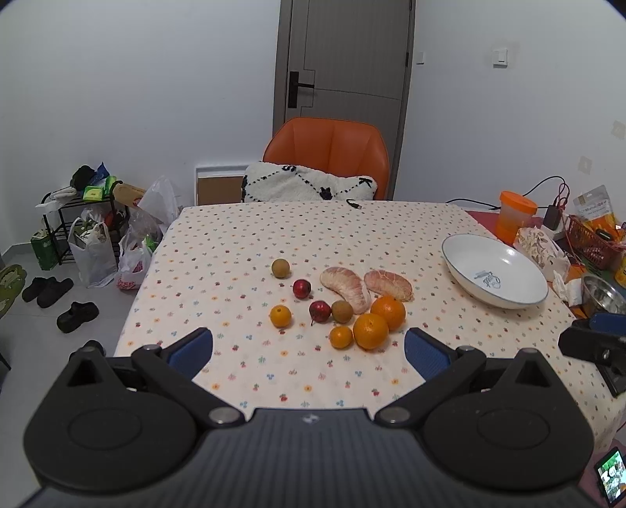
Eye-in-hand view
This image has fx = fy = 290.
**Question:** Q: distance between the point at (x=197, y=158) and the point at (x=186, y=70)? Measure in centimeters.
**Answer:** About 57 cm.

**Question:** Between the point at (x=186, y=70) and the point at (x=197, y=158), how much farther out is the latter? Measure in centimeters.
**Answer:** Estimated 30 cm.

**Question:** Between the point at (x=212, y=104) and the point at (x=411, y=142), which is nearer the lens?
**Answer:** The point at (x=212, y=104) is the nearer one.

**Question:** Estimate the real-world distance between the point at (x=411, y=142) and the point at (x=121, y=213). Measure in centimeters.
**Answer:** Best guess: 192 cm.

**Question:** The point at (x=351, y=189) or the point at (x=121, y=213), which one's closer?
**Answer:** Looks like the point at (x=351, y=189).

